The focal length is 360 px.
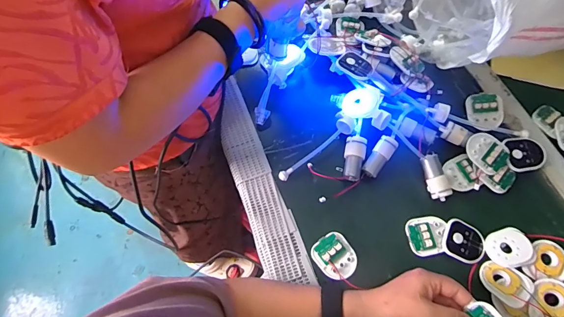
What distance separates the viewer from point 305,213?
1.656ft

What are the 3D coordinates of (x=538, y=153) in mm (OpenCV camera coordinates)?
(360, -7, 503)

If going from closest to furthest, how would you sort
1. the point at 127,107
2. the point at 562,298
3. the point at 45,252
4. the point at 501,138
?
the point at 127,107, the point at 562,298, the point at 501,138, the point at 45,252

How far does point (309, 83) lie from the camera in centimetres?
59.0

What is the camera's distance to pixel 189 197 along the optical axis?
0.577 meters

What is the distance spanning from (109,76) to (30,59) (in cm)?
5.9

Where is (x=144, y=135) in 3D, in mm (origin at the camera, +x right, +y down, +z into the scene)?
(-131, -22, 340)

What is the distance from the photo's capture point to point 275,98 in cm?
58.6

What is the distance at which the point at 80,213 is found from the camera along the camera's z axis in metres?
1.234

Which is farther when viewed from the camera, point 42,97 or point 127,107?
point 127,107

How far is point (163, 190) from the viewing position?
0.538m

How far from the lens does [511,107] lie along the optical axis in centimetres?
53.9

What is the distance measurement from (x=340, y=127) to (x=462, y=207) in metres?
0.200

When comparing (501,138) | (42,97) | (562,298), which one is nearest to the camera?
(42,97)

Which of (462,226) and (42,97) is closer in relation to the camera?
(42,97)

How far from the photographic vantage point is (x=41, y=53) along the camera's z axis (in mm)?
221

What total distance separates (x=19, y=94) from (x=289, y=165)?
356 mm

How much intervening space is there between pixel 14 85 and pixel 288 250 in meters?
0.358

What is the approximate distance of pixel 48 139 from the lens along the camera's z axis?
0.251m

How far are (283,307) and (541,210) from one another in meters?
0.373

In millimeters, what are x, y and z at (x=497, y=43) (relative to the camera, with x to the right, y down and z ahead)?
(289, -154, 479)

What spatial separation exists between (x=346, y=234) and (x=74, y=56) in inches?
15.42

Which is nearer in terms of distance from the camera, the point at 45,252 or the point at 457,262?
the point at 457,262
